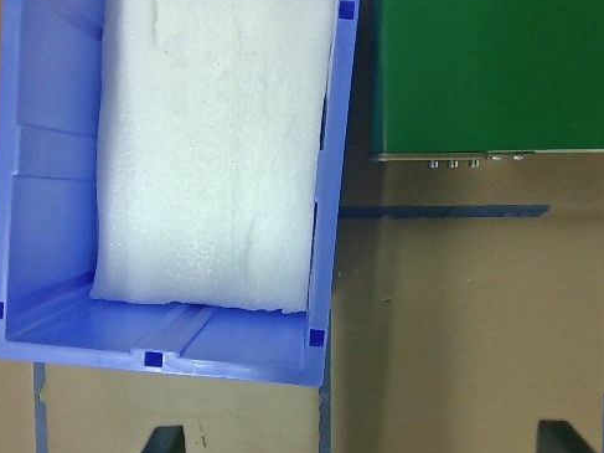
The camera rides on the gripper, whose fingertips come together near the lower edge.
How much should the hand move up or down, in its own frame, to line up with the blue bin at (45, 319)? You'd move 1in down.
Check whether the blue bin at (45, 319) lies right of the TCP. no
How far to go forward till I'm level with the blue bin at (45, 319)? 9in more.
